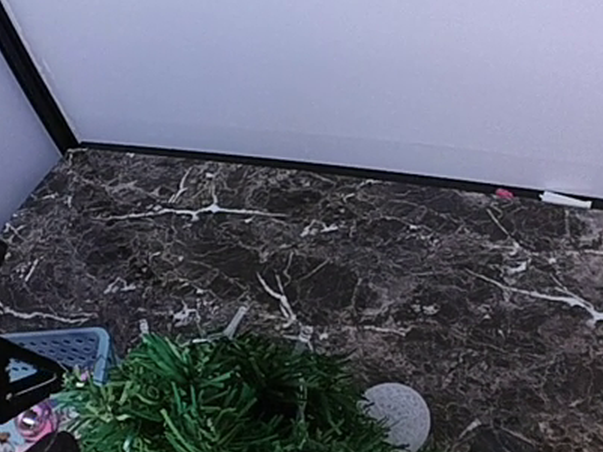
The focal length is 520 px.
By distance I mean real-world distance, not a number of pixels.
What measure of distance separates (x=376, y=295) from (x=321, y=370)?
1.058ft

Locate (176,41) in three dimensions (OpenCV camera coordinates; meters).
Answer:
(-0.161, -0.240, 0.626)

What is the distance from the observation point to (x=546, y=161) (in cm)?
56.0

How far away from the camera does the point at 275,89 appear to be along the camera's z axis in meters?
0.63

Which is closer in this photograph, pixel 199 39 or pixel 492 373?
pixel 492 373

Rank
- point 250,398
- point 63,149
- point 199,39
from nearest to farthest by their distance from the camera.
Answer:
point 250,398 → point 199,39 → point 63,149

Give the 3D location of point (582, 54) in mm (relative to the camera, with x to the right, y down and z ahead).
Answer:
(285, -168, 446)

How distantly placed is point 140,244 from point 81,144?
33.5cm

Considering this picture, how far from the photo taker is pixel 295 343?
50.4 cm

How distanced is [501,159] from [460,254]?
5.44 inches

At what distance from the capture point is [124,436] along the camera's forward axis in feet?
0.55

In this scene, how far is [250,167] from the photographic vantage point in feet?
2.30

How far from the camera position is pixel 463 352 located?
460 mm

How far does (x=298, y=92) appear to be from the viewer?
2.045 feet

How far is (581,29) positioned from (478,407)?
0.37 meters

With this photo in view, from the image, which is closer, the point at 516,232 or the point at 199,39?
the point at 516,232

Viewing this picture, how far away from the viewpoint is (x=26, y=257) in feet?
2.20

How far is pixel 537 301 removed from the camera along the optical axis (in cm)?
47.7

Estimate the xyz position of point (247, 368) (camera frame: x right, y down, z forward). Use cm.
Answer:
(-2.0, 5.5, 19.3)

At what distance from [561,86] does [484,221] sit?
0.567ft

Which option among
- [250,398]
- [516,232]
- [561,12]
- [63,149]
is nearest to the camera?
[250,398]

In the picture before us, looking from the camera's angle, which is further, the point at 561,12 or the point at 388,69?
the point at 388,69

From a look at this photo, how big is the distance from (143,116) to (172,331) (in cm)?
38.0
